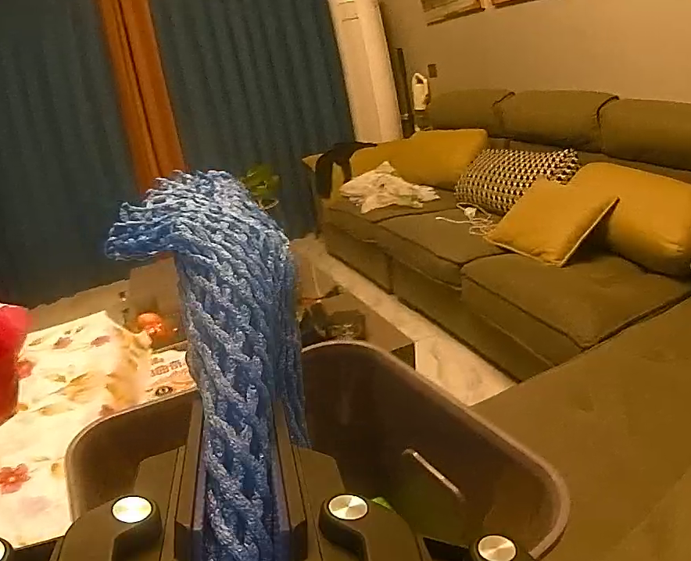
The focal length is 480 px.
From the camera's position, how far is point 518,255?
1536 millimetres

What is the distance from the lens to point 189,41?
9.128 ft

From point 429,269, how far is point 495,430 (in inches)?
60.11

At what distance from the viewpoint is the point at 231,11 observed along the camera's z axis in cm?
283.2

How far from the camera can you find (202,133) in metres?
2.976

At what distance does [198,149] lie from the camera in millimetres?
2997

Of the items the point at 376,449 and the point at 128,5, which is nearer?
the point at 376,449

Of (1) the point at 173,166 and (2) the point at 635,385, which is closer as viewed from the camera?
(2) the point at 635,385

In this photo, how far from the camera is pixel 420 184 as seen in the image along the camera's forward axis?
2548 mm

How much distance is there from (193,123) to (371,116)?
117.8 cm

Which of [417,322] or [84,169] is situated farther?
[84,169]

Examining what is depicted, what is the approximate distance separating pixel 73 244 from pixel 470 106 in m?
2.575

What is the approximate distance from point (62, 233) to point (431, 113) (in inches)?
97.95

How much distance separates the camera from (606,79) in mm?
1759

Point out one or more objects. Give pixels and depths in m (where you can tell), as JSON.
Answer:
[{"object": "blue net", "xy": [240, 413]}, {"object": "whole bin", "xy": [512, 477], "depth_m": 0.230}]

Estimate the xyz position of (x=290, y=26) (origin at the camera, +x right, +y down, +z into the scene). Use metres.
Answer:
(-0.298, -1.752, 3.003)

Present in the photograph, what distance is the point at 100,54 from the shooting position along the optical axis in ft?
8.451

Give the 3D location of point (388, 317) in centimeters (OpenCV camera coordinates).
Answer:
(18.8, 15.6, 207.2)
